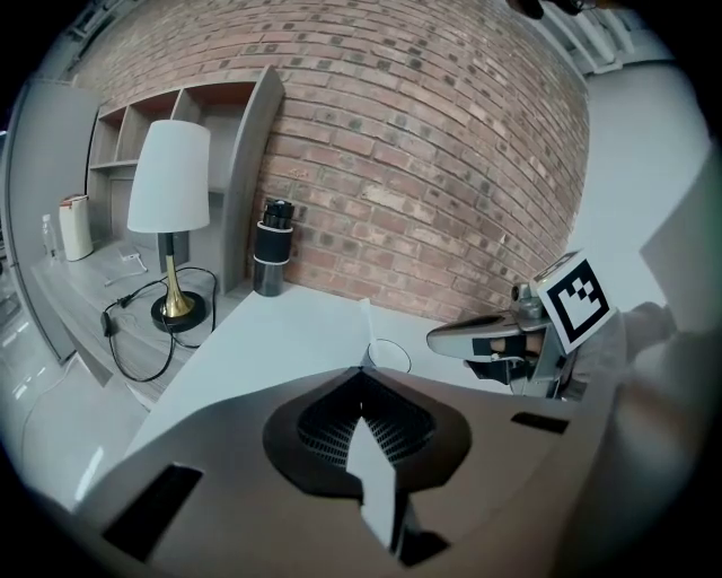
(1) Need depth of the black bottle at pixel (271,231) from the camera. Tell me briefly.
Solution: The z-distance from the camera to the black bottle at pixel (271,231) is 36 centimeters.
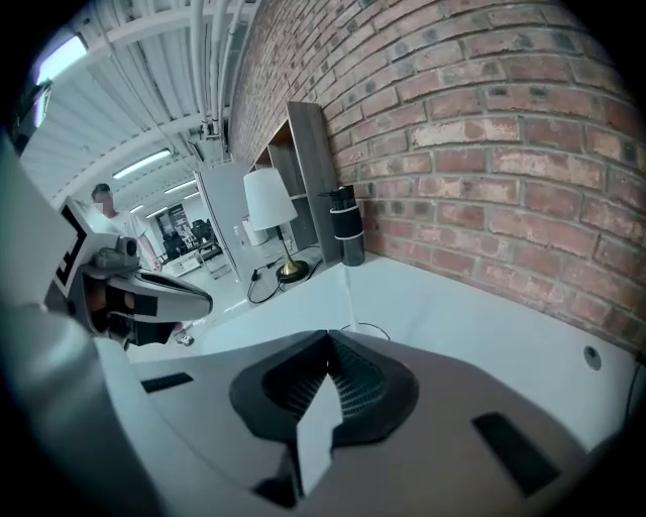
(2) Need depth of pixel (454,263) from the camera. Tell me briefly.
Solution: The z-distance from the camera to pixel (454,263) is 31 centimeters.
